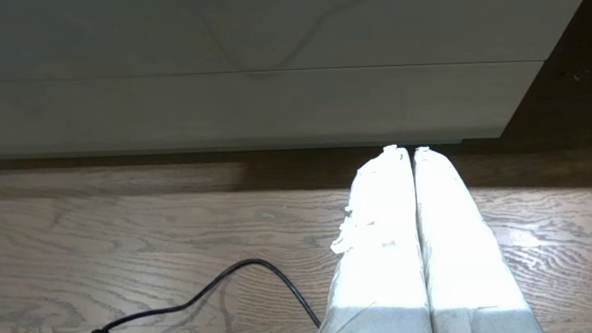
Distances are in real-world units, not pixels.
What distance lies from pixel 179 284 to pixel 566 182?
707 mm

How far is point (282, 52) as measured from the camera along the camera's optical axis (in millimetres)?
622

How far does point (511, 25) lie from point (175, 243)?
0.665 m

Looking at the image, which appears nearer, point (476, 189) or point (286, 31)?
point (286, 31)

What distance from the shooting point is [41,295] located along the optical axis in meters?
0.939

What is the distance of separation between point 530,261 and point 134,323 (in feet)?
2.265

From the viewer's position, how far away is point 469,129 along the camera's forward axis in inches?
31.96

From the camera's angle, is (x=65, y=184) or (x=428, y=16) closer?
(x=428, y=16)

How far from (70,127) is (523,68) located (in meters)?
0.697

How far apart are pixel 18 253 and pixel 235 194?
1.337ft

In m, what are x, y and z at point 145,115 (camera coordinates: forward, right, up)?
(0.803, -0.225, 0.077)

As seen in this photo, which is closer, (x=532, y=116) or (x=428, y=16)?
(x=428, y=16)

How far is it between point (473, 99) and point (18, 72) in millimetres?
611

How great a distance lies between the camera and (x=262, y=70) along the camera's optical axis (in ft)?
2.179

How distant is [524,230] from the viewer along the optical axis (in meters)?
0.811

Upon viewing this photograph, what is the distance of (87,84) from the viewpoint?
715mm

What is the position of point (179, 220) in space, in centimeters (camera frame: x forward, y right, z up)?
(93.6, -20.6, -9.8)

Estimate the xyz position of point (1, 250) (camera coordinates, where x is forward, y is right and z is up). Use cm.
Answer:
(98.1, -53.0, -15.5)

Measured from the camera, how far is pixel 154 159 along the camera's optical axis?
97.9 cm

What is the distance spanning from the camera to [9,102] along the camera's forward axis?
2.555 feet

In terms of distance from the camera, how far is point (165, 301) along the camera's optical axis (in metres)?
0.892
